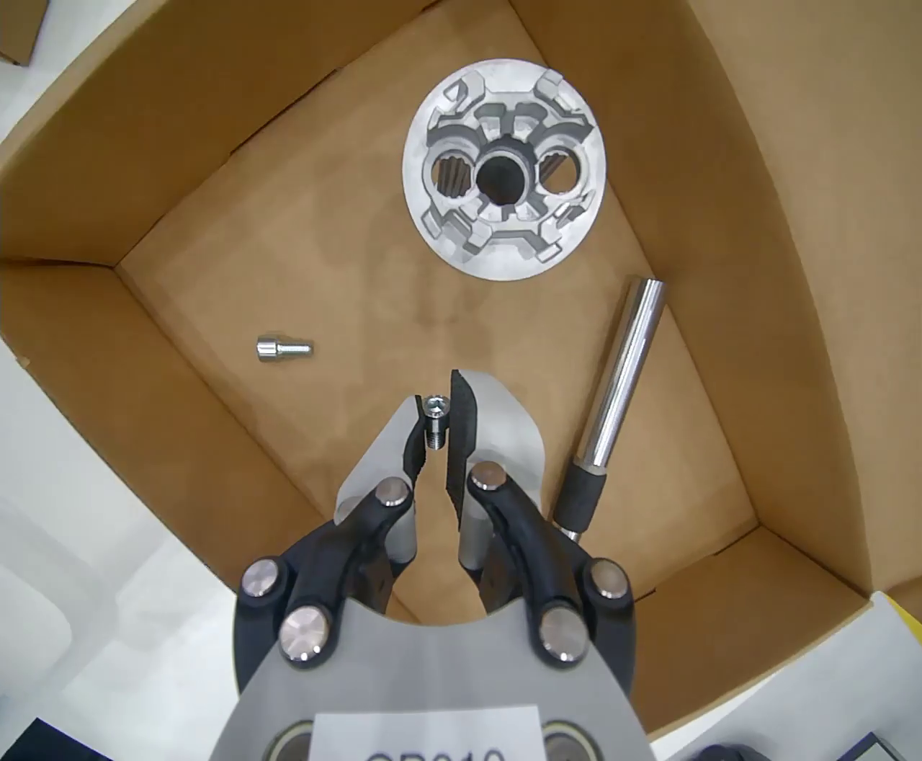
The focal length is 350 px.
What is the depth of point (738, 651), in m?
0.15
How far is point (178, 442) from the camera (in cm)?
13.5
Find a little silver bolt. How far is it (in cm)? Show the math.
Pixel: (282, 349)
Edge pixels: (256, 349), (313, 349)
Size in pixels = 313 - 256 = 57 px
Physical size: about 2.6 cm
Distance from the camera = focal length * physical size / size in pixels = 350 * 2.6 / 57 = 16.0 cm
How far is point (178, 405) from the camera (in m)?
0.14
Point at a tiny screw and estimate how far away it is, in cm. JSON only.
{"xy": [436, 421], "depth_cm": 11.8}
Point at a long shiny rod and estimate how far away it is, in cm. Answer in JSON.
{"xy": [619, 375], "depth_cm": 15.8}
